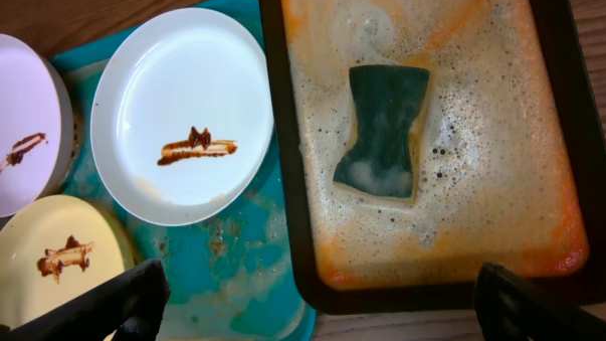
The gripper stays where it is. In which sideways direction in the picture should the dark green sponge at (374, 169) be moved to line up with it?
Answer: Left.
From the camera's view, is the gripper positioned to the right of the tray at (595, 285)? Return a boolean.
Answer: False
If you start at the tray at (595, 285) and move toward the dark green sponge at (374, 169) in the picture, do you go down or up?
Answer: Up.
